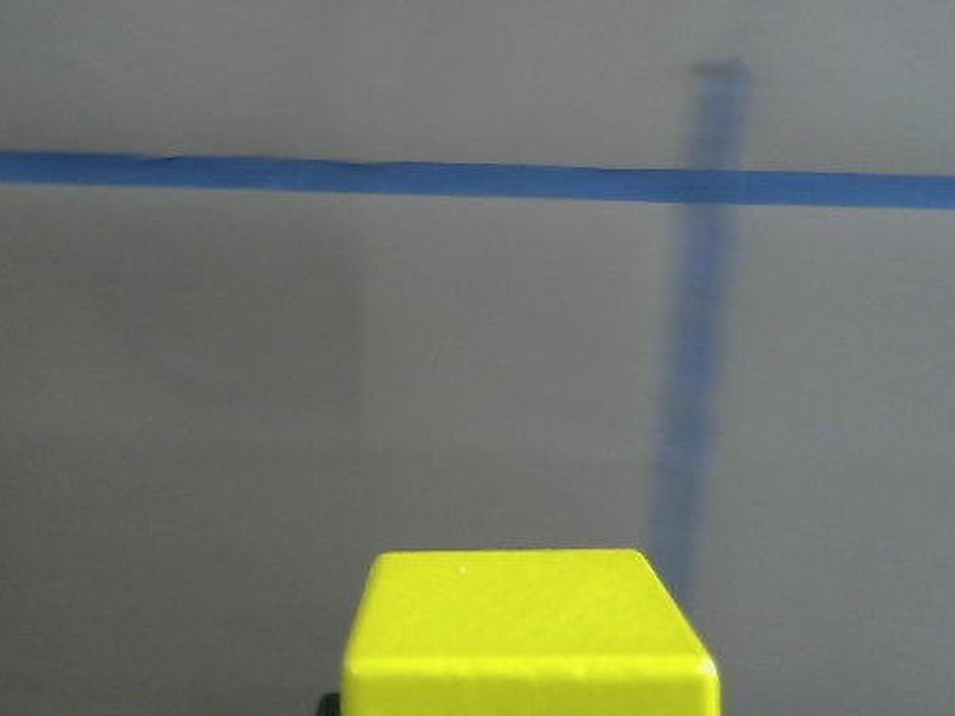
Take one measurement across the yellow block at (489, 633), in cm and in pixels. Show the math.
Physical size ≈ 4.8 cm
Endpoints: (352, 633), (694, 633)
Size in the image = 694 − 352 = 342 px
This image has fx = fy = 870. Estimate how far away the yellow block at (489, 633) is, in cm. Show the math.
Distance = focal length × physical size ÷ size in the image = 870 × 4.8 ÷ 342 = 12.2 cm
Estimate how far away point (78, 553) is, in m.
0.257
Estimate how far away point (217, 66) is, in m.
0.255
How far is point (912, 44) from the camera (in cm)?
25.1
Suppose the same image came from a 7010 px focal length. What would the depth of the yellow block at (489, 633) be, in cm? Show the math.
Distance = focal length × physical size ÷ size in the image = 7010 × 4.8 ÷ 342 = 98.4 cm
